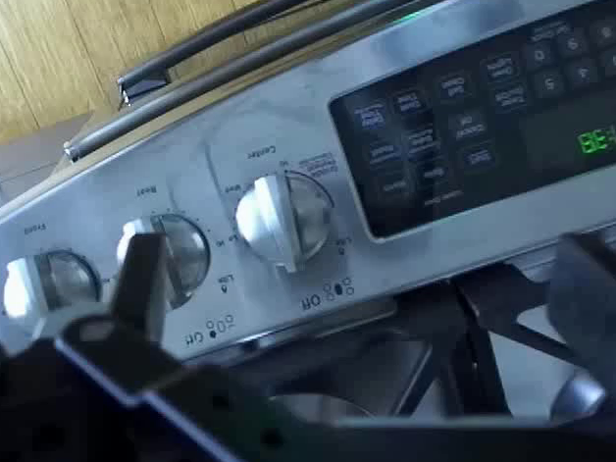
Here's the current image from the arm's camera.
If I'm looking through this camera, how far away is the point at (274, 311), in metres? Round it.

0.42 metres

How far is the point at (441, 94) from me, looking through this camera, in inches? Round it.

16 inches

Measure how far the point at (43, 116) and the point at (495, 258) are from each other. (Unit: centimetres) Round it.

120 centimetres

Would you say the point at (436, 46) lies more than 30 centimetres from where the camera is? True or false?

true

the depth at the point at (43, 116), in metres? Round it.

1.41 metres

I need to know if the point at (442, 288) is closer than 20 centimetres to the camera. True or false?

false

